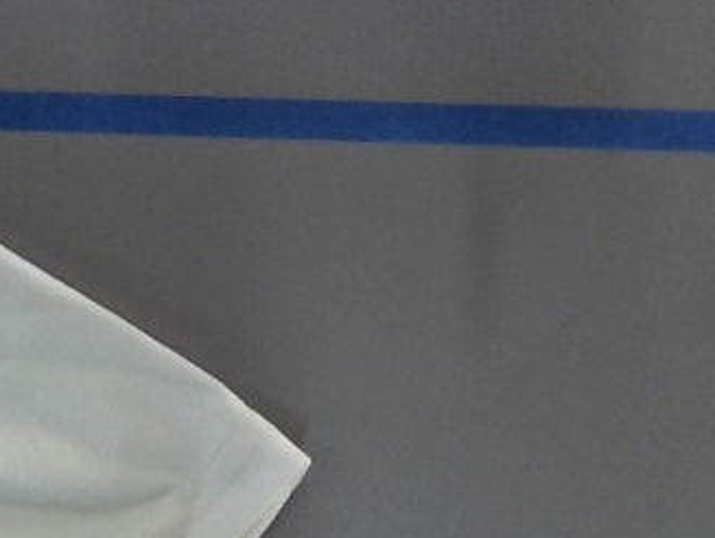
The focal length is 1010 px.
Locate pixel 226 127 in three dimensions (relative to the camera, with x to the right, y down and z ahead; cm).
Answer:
(-3.3, -3.6, 25.4)

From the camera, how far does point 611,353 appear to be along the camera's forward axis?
26.4 centimetres

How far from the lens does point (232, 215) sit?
0.256 m

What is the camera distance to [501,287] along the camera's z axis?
0.856 feet

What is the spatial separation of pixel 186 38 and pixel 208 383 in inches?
3.43

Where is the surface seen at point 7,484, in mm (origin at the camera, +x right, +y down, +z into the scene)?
(-90, 56, 251)

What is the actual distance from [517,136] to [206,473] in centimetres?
11.5

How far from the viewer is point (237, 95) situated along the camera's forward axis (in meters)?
0.254

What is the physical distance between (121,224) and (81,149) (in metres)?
0.021

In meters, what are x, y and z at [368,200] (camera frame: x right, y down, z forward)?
(0.002, -0.017, 0.258)

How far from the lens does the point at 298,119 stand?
255 millimetres

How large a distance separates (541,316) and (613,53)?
6.6cm

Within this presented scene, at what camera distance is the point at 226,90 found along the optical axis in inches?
9.99

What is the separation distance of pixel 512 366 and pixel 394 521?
5.0 cm

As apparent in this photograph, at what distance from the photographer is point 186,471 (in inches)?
9.96

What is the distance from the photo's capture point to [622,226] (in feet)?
0.860

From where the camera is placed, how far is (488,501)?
0.264m

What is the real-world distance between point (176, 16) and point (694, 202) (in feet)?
0.447
